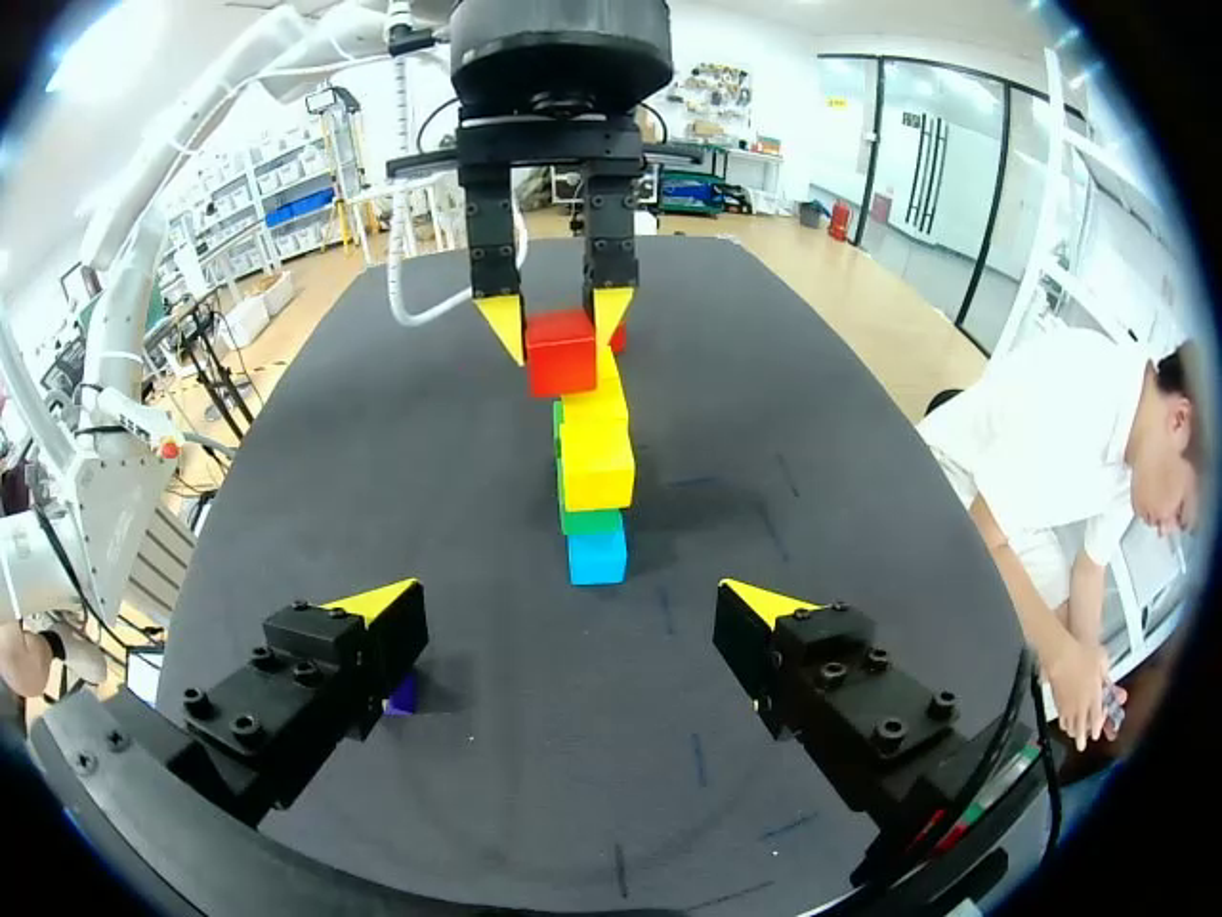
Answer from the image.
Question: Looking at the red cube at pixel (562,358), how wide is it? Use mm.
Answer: Somewhere near 30 mm.

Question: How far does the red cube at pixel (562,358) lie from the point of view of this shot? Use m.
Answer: Close to 0.180 m.

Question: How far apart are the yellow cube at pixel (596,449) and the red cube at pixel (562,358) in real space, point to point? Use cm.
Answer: Close to 4.4 cm.

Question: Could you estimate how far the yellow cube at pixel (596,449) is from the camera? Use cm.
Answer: Approximately 17.5 cm.

